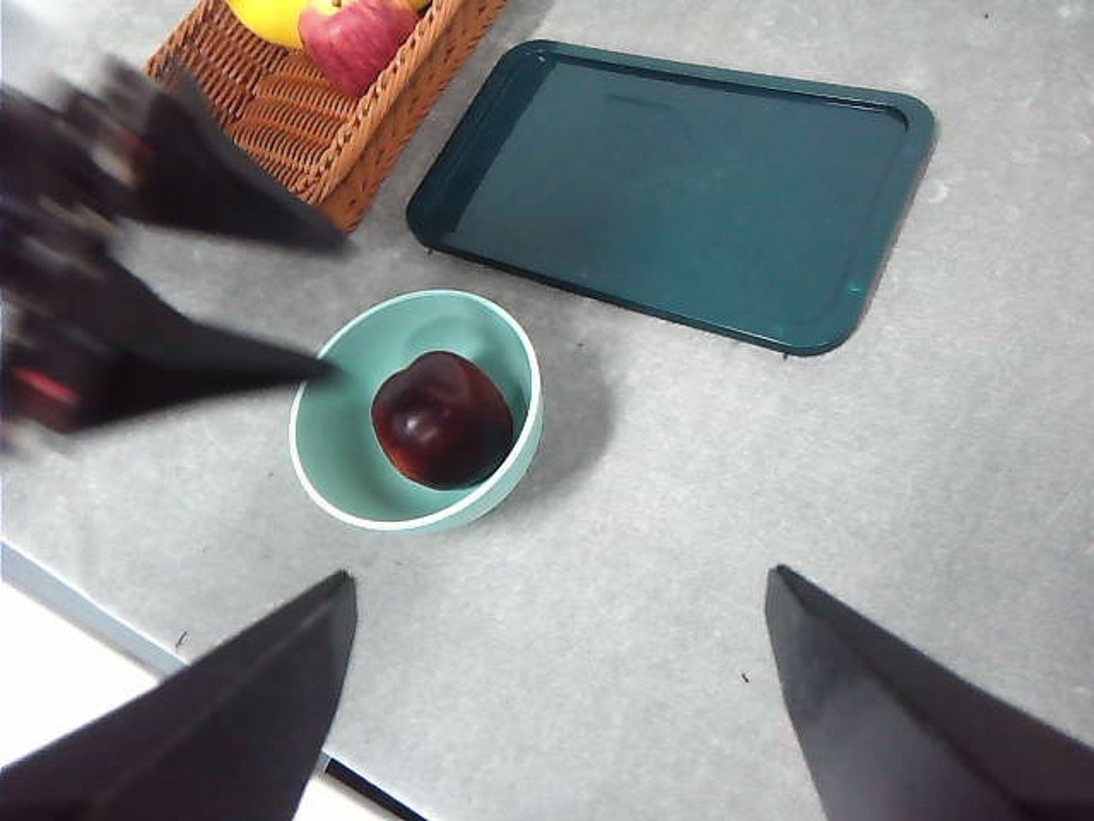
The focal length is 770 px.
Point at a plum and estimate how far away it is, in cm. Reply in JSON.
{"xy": [443, 419], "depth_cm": 33.2}
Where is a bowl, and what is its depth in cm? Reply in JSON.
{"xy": [342, 460], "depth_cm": 35.5}
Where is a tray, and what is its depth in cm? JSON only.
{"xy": [686, 187], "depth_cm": 42.5}
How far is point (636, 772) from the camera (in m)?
0.309
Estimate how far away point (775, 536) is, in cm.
33.6
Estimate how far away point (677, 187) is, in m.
0.427
